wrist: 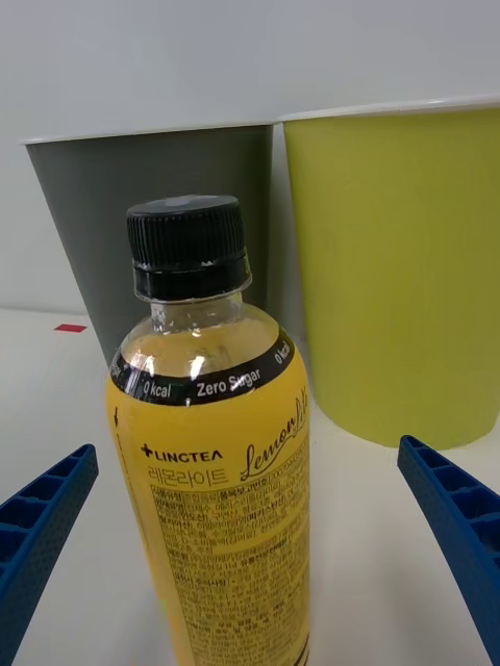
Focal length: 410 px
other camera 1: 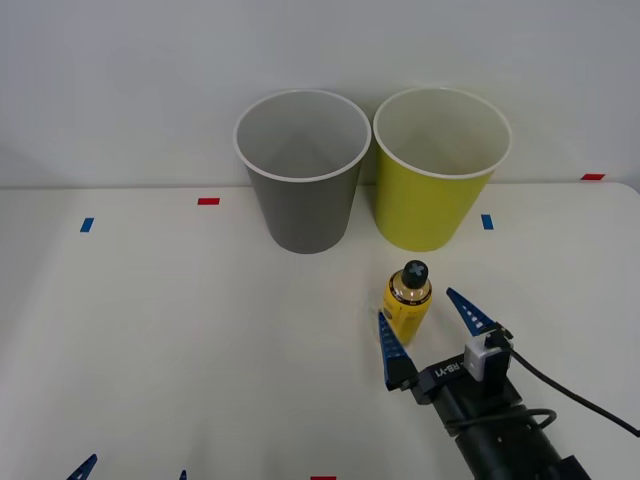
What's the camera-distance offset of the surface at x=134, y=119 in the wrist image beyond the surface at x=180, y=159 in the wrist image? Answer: 7.2 in
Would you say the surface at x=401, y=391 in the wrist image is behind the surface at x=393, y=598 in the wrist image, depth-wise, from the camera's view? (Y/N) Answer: Y
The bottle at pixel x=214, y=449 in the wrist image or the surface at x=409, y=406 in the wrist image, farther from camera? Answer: the surface at x=409, y=406 in the wrist image
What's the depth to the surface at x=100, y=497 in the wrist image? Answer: 11.2 in
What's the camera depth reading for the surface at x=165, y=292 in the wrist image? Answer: 3.9 in
